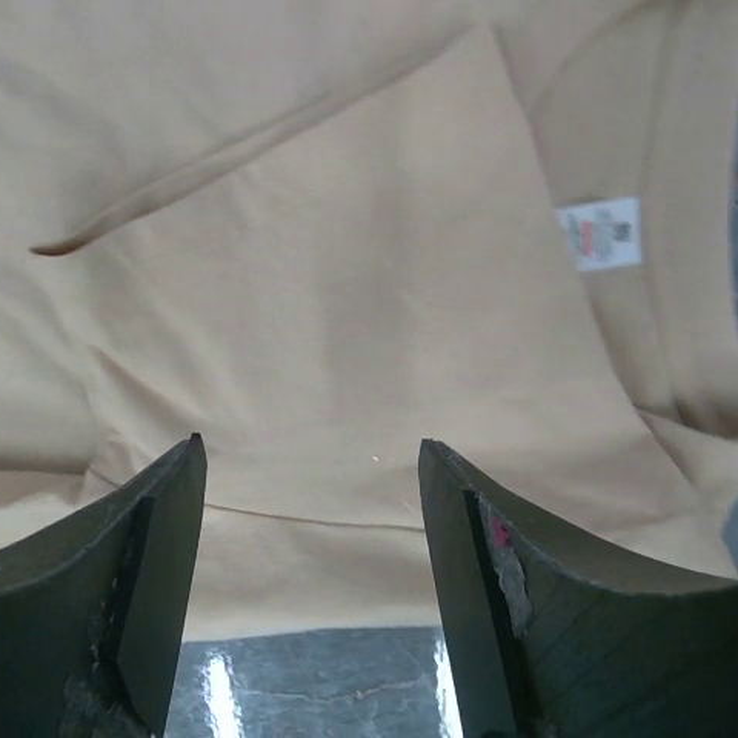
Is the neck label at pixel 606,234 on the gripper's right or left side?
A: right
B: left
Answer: A
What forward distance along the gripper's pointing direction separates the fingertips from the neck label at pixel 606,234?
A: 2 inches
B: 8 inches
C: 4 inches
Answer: C
